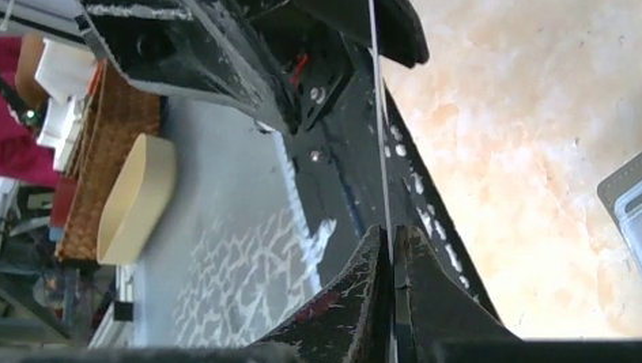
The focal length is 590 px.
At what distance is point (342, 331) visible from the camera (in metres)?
0.084

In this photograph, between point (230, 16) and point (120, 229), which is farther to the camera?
point (120, 229)

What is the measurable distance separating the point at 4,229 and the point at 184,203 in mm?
2691

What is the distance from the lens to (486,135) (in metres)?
0.318

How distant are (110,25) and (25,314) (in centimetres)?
349.1

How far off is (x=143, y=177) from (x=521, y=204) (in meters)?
0.551

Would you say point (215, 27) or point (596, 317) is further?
point (596, 317)

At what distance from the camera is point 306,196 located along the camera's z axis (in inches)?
18.56

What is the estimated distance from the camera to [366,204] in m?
0.404

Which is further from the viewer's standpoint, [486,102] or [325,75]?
[325,75]

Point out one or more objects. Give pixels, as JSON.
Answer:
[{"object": "thin dark credit card", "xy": [378, 97]}]

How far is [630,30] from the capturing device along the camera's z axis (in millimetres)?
247

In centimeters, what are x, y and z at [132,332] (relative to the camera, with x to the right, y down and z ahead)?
(-23.5, 19.1, 80.2)

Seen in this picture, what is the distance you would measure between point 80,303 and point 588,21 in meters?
3.504

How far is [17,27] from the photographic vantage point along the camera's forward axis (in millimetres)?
778

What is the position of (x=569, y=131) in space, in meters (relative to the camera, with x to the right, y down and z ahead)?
(0.119, -0.024, 0.268)

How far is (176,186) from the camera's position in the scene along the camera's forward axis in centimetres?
77.3

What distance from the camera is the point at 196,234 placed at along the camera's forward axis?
673 millimetres
